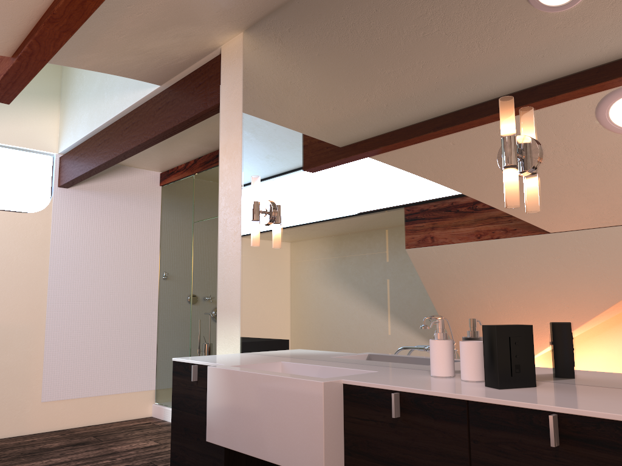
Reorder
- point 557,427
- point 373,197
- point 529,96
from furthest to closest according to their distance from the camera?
point 373,197 → point 529,96 → point 557,427

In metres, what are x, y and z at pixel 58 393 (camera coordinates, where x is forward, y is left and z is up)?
(4.83, 2.27, -1.25)

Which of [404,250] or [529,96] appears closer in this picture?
[529,96]

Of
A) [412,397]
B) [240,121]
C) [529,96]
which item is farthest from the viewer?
[240,121]

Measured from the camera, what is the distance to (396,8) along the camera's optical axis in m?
2.07

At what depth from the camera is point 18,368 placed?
182 inches

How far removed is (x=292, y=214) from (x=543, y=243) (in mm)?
1138

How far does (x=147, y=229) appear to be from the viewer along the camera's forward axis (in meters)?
5.53

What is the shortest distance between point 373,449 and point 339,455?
12 centimetres

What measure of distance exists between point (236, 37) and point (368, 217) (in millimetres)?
1489

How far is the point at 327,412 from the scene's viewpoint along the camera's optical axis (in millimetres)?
1543

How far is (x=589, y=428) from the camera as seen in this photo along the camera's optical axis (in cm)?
108

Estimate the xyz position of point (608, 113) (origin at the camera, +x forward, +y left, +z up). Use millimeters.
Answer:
(1446, -800, 378)

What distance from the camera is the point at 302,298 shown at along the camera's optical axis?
2.29 meters

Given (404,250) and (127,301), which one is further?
(127,301)

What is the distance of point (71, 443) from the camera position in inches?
171

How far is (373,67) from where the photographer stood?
212 cm

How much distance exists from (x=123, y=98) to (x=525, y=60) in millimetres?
3171

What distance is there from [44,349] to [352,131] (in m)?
3.88

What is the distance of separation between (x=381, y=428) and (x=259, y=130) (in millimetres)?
1652

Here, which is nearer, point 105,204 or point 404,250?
point 404,250

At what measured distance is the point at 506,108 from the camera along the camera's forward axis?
1.58m

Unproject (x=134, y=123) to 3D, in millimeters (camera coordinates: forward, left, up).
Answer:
(3826, 1254, 932)
